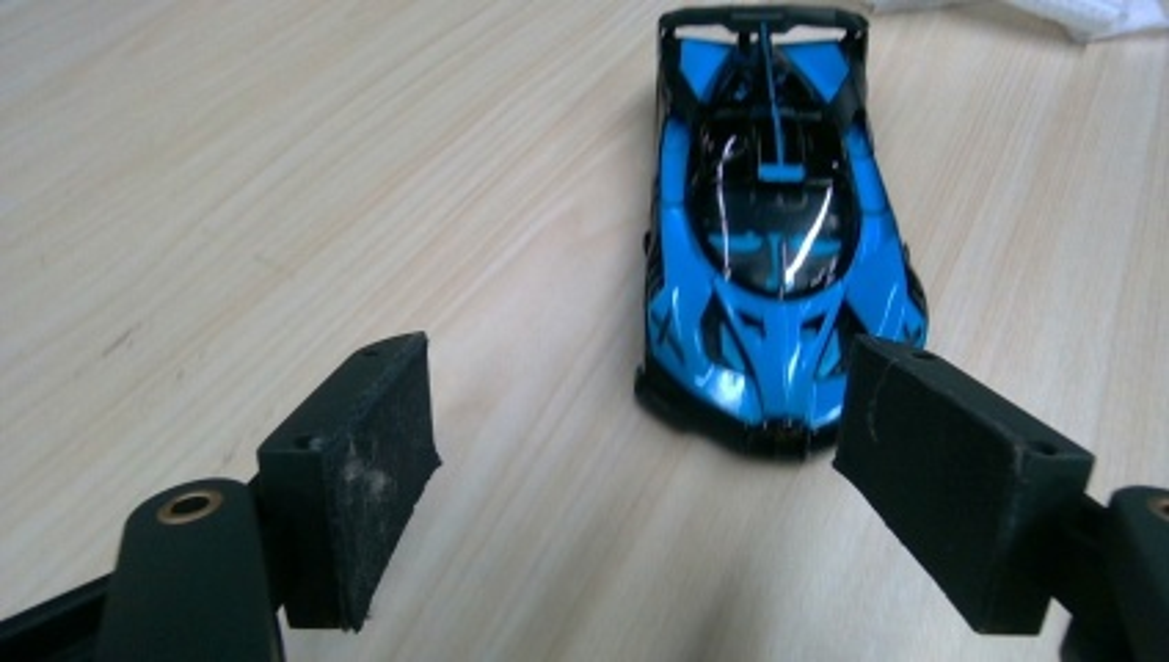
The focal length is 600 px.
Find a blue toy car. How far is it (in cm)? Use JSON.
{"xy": [781, 277], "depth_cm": 14.8}
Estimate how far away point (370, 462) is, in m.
0.075
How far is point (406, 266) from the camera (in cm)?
18.9
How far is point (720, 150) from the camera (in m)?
0.168
